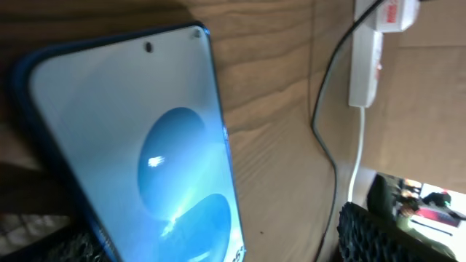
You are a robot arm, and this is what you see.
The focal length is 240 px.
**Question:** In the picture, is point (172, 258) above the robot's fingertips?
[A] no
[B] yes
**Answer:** A

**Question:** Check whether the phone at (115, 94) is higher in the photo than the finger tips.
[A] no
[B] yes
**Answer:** B

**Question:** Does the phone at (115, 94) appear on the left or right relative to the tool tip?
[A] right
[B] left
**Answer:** B

